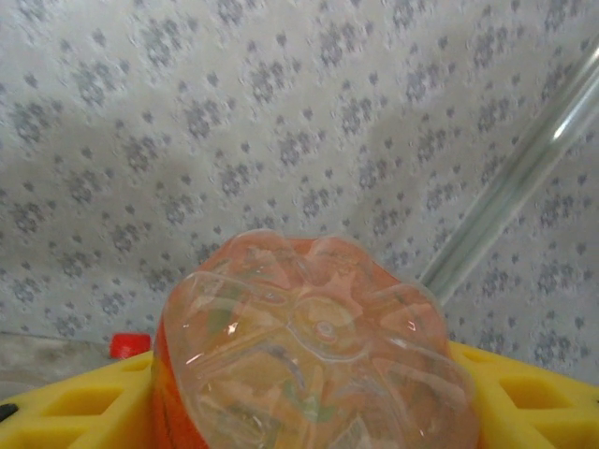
Question: Check if point <21, 209> is closer to camera than the held bottle near <318, 355>.
A: No
B: Yes
Answer: A

Question: nearer the camera? point <566, 133> or point <231, 71>
A: point <566, 133>
B: point <231, 71>
Answer: B

Question: Does point <264, 174> fall at a range of less than 110 centimetres from the camera?
A: No
B: Yes
Answer: B

Question: How far into the scene is point <65, 398>, counting from the camera?
A: 13 centimetres
B: 7 centimetres
C: 47 centimetres
D: 25 centimetres
Answer: B

Question: So how much further back is point <236, 71> than point <93, 388>, then?
A: 49 centimetres
B: 22 centimetres
C: 33 centimetres
Answer: C

Question: Distance, point <21, 209> to the held bottle near <318, 355>?
A: 52 centimetres
B: 33 centimetres
C: 20 centimetres
Answer: A

